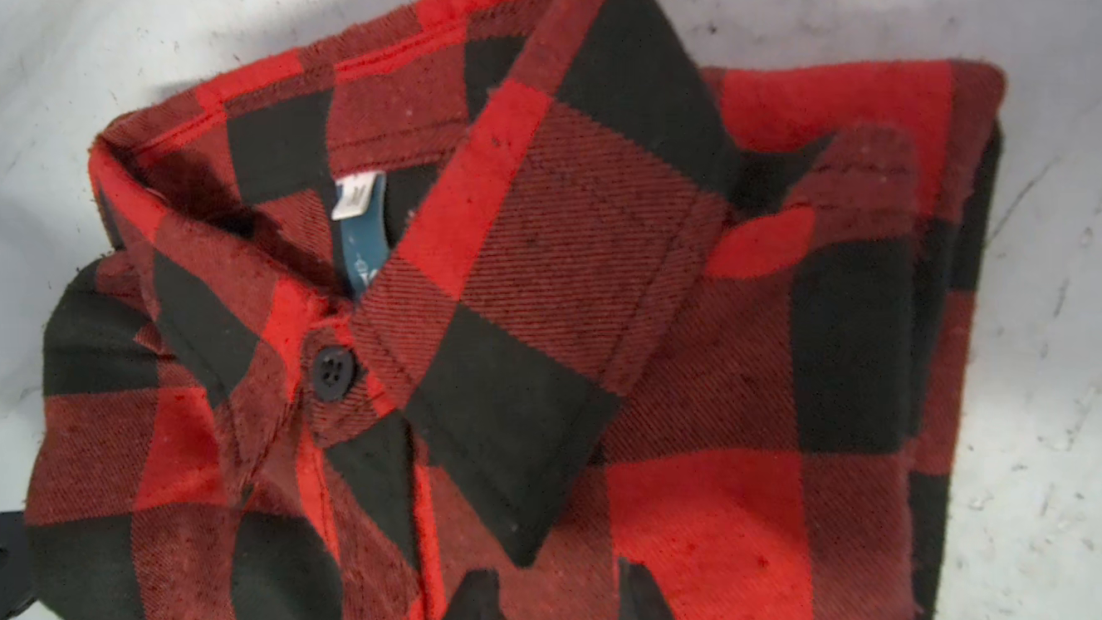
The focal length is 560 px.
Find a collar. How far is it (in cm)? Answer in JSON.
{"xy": [539, 275], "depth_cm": 9.9}
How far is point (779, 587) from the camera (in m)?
0.11
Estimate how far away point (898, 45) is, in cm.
12.0
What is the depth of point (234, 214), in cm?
15.4
